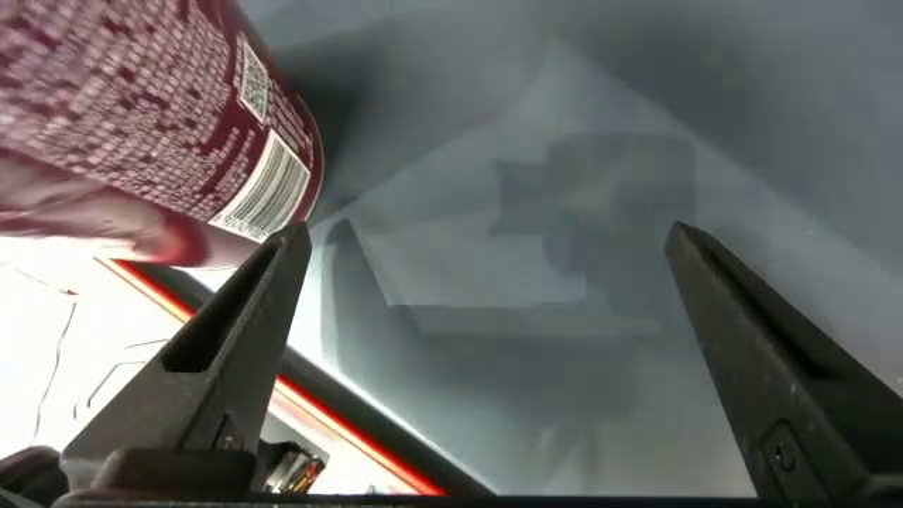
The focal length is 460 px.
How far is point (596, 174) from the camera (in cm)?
15.2
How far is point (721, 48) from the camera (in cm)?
15.7
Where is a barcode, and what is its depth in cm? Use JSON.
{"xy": [258, 212], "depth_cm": 12.1}
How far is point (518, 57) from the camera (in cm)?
15.3
